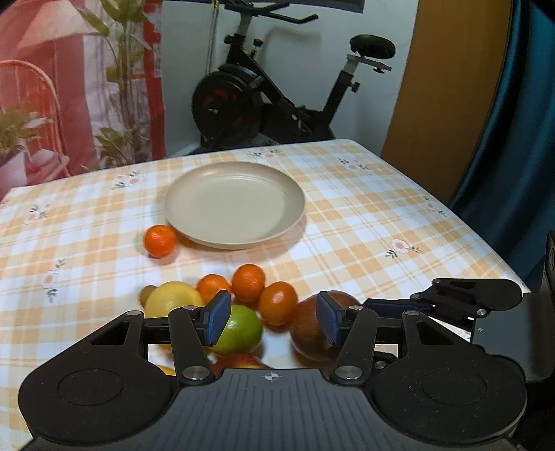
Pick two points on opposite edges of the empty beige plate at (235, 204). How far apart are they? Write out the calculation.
Actual size ≈ 19.1 cm
Edges: (164, 205), (305, 205)
Size in the image = 305 − 164 = 141 px
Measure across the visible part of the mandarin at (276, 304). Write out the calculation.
Actual size ≈ 4.5 cm
Edges: (268, 326), (285, 282)
Size in the image = √((285 − 268)² + (326 − 282)²) = 47 px
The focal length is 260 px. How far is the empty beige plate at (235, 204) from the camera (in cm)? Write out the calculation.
Distance = focal length × actual size / size in the image = 260 × 19.1 / 141 = 35.2 cm
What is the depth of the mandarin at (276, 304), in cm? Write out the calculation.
Distance = focal length × actual size / size in the image = 260 × 4.5 / 47 = 24.9 cm
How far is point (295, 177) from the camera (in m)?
0.453
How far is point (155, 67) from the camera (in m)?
0.775
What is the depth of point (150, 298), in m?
0.198
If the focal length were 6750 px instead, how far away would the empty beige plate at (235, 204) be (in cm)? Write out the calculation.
Distance = focal length × actual size / size in the image = 6750 × 19.1 / 141 = 914.4 cm
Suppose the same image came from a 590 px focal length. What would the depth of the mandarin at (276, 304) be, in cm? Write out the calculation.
Distance = focal length × actual size / size in the image = 590 × 4.5 / 47 = 56.5 cm
